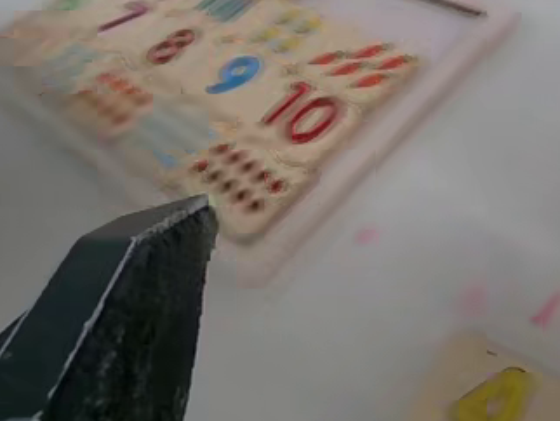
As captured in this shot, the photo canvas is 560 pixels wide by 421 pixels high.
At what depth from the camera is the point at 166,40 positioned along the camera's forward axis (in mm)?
267

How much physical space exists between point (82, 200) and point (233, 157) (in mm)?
54

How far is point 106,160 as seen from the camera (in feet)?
0.78

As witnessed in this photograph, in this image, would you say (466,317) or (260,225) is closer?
(466,317)

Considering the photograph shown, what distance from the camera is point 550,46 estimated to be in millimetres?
209

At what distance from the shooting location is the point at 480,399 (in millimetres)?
150

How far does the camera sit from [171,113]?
0.24m

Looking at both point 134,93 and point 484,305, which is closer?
point 484,305

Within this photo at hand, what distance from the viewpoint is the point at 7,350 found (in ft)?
0.22

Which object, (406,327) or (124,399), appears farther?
(406,327)

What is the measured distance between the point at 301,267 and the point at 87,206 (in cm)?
8.2

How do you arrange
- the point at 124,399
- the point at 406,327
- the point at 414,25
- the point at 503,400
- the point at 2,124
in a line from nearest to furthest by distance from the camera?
the point at 124,399, the point at 503,400, the point at 406,327, the point at 414,25, the point at 2,124

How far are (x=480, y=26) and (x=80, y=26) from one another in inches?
6.55

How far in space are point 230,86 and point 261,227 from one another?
0.06 m

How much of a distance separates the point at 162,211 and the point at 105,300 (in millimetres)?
28

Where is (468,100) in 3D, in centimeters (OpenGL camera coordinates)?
(5.9, 3.4, -20.7)

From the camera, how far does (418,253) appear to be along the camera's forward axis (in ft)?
0.59

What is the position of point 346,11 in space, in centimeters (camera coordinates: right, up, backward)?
(2.5, 7.4, -24.8)

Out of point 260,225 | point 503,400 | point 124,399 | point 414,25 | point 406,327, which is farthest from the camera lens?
point 414,25

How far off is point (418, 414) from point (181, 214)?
87 mm

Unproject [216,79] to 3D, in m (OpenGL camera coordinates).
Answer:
(-0.022, 0.046, -0.244)

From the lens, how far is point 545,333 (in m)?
0.16

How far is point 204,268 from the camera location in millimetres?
103
